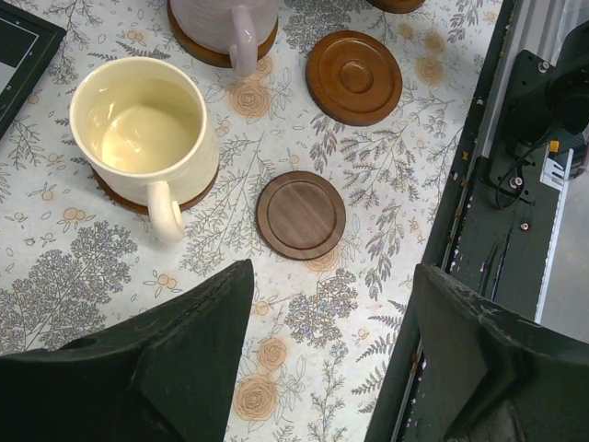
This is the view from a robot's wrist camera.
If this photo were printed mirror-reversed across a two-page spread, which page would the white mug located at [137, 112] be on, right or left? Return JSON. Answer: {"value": "right"}
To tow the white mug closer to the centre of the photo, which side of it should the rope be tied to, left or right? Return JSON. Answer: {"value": "right"}
